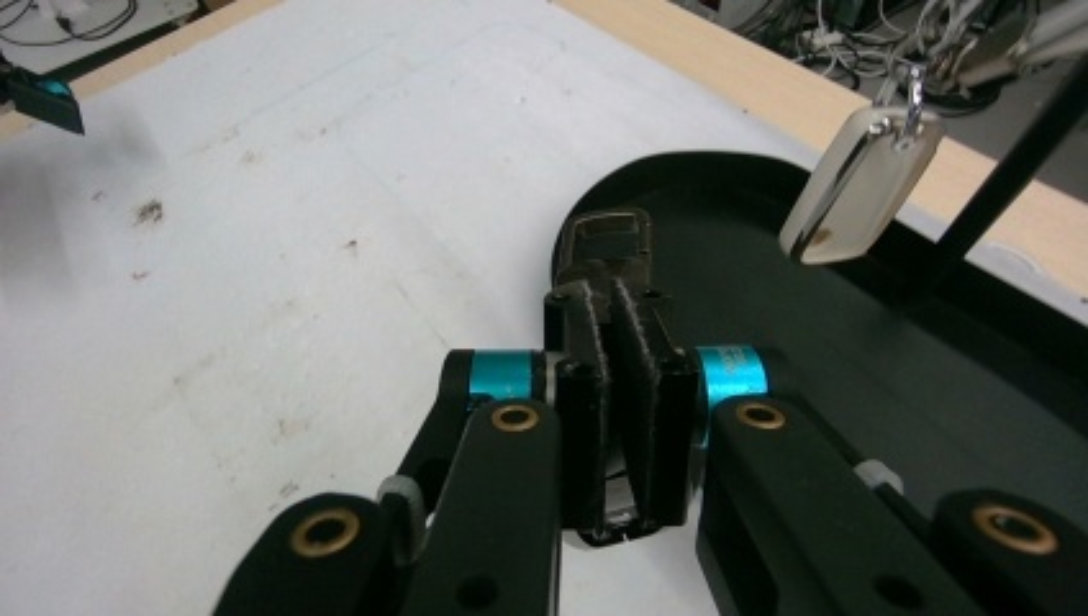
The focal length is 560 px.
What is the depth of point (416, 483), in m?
0.072
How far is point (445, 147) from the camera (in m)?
0.369
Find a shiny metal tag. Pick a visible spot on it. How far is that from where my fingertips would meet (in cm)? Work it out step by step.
Where the fingertips would meet: at (587, 340), depth: about 11.2 cm
Shiny metal tag: at (858, 186), depth: about 20.0 cm
Ahead = object depth - fingertip depth = 20.0 - 11.2 = 8.8 cm
Right of the fingertips: about 10.5 cm
Down from the fingertips: about -5.0 cm
Total distance = sqrt(ahead^2 + right^2 + down^2) = sqrt(8.8^2 + 10.5^2 + (-5.0)^2) = 14.6 cm
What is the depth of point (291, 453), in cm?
26.4
